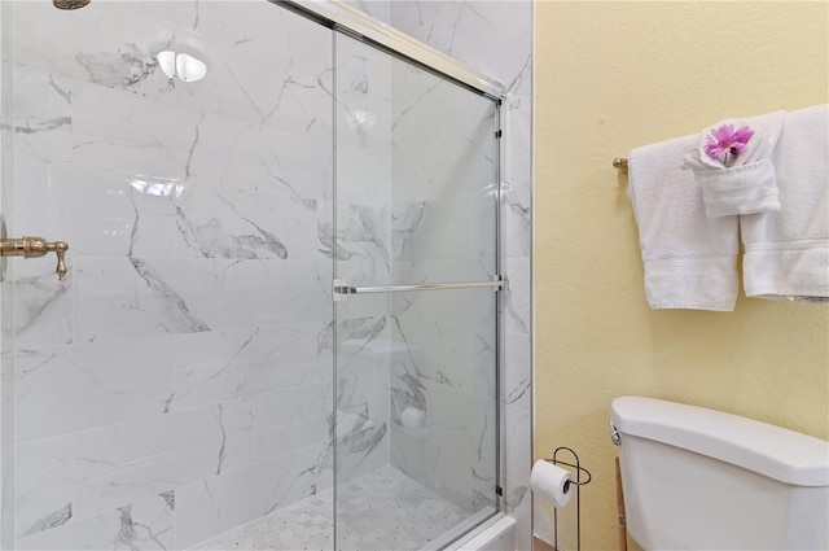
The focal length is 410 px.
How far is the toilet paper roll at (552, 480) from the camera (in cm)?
111.3
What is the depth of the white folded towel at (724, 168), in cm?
85.8
